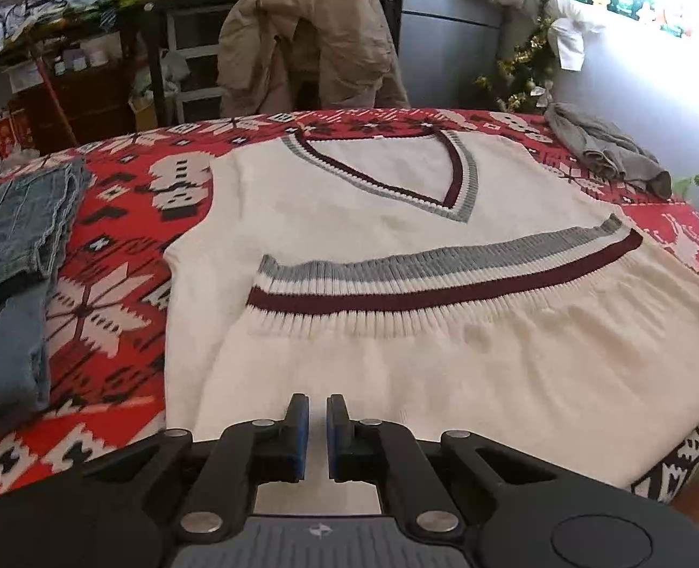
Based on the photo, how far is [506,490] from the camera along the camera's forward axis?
0.064m

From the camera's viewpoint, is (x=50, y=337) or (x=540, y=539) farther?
(x=50, y=337)

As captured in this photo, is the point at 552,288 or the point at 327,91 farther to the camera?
the point at 327,91

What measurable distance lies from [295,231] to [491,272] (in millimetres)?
132

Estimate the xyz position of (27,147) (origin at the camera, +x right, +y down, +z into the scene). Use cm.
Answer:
(-139.0, -63.7, 125.7)

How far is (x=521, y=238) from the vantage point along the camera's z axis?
0.286 meters

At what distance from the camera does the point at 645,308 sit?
0.232m

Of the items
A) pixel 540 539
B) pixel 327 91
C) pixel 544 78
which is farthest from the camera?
pixel 544 78

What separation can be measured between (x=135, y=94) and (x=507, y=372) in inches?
66.45

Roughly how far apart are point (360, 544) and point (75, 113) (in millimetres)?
1797

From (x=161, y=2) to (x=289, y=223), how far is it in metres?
1.396

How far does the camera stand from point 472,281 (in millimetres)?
237

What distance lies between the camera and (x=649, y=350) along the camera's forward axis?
0.203 meters

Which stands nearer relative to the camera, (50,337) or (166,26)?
(50,337)

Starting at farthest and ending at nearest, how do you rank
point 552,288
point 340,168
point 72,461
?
1. point 340,168
2. point 552,288
3. point 72,461

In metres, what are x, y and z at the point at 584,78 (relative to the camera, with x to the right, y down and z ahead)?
(0.904, -0.791, 1.185)

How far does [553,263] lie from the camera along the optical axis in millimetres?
262

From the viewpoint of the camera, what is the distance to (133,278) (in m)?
0.233

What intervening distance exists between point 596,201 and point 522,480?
1.259ft

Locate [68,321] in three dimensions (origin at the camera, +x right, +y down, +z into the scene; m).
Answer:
(-0.170, 0.020, 0.199)

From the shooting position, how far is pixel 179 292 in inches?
8.09

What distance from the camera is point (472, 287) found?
0.761ft

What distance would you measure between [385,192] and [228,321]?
0.606ft
